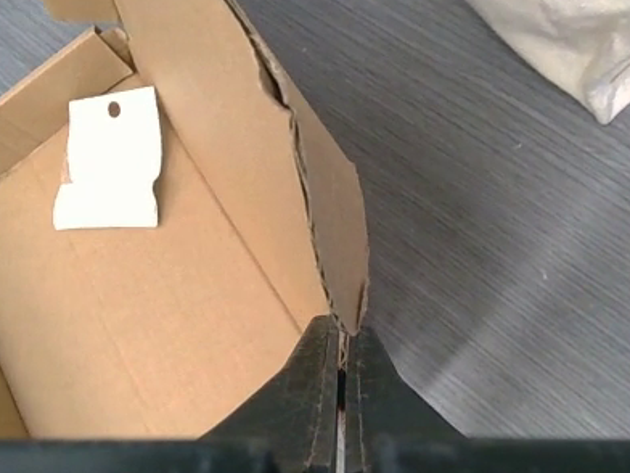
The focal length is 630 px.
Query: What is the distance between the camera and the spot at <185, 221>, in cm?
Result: 29.3 cm or so.
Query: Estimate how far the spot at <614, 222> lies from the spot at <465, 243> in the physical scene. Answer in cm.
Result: Looks like 5.7 cm.
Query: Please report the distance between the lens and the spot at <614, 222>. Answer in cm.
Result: Close to 23.1 cm.
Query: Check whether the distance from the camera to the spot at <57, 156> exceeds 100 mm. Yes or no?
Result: Yes
